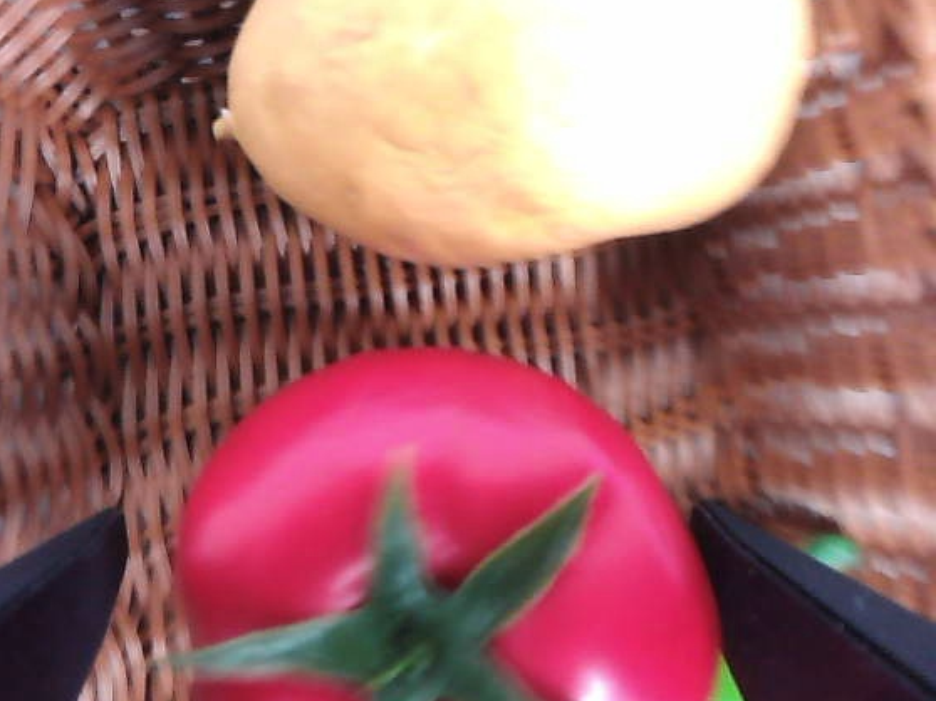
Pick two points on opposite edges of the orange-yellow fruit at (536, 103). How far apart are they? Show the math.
True span ~ 9.3 cm
Endpoints: (228, 103), (797, 103)
Span in pixels = 797 - 228 = 569 px
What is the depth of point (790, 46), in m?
0.120
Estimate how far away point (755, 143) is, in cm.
12.1
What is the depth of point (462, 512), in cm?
9.9
